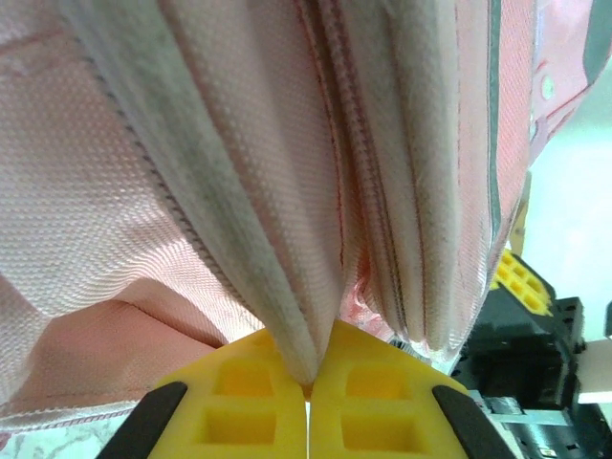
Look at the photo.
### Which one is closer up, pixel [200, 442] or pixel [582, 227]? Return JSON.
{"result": "pixel [200, 442]"}

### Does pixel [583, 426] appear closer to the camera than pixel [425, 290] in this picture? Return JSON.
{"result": false}

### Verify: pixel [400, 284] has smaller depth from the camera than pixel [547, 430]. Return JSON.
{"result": true}

